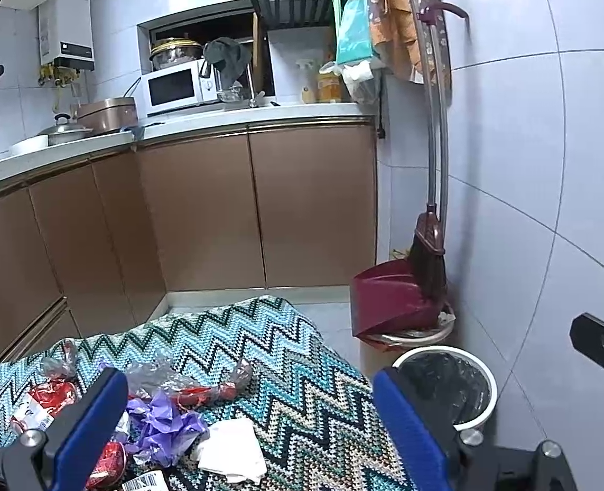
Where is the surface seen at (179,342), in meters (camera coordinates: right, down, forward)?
(-0.174, 0.138, 0.427)

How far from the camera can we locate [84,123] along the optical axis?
1244mm

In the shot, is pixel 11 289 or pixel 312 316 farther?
pixel 312 316

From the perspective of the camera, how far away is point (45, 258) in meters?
0.604

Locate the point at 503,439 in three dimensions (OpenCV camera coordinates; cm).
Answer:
(45.8, 39.0, 50.6)

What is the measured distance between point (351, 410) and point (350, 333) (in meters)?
0.886

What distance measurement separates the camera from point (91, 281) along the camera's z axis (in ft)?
2.607

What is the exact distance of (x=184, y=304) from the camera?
4.438 feet

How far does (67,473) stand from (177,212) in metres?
1.242

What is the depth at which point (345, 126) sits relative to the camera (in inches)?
43.06

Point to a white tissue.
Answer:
(234, 451)

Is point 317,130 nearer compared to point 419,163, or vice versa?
point 419,163

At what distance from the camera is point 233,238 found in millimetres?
1244

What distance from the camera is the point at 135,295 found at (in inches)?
41.55

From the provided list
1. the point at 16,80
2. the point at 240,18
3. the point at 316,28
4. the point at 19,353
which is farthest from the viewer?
the point at 240,18

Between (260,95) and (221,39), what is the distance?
33.7cm

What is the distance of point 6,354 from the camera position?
0.431m

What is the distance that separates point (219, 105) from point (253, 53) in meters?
0.331

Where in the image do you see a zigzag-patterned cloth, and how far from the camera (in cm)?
[308, 398], 32.9 cm
